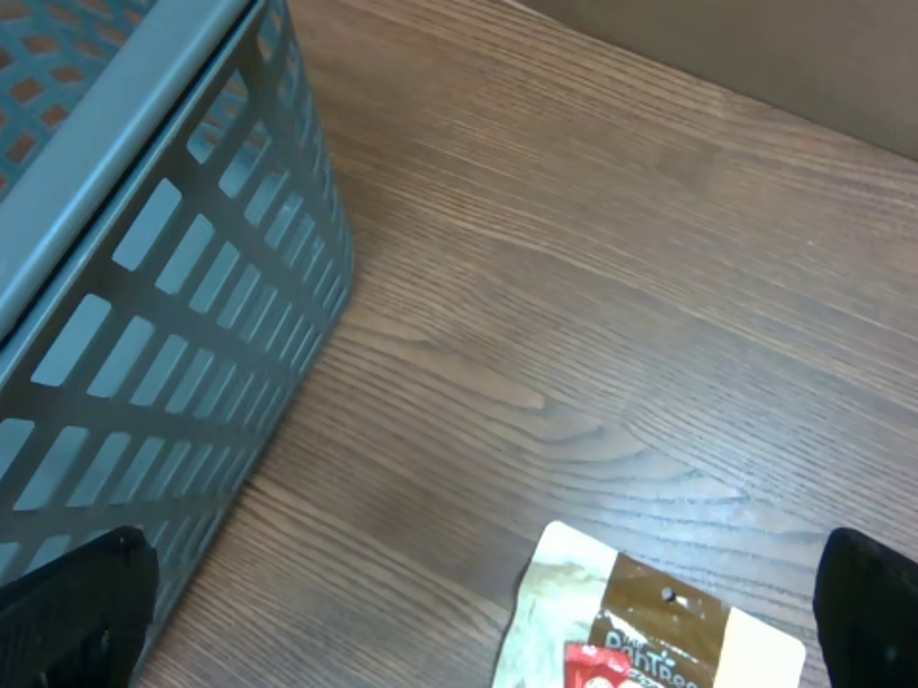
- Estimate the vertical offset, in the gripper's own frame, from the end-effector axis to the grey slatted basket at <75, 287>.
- up 2.0 cm
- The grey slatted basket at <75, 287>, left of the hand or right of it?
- left
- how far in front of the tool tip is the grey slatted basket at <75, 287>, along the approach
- approx. 6.8 cm
